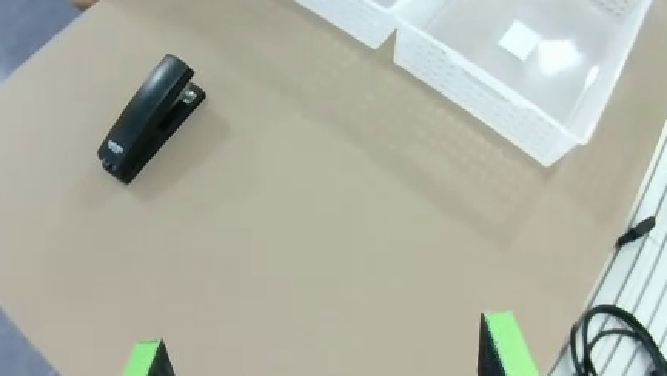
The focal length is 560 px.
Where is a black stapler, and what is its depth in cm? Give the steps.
Pixel: (168, 96)
Edges: (105, 167), (191, 70)
Size in pixels = √((191 - 105)² + (167 - 70)²) = 130 px
Real size ≈ 11.6 cm
Distance from the camera = focal length × real size / size in pixels = 560 × 11.6 / 130 = 50.0 cm
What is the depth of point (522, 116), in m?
0.473
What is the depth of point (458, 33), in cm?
57.7
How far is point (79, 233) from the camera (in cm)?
48.8
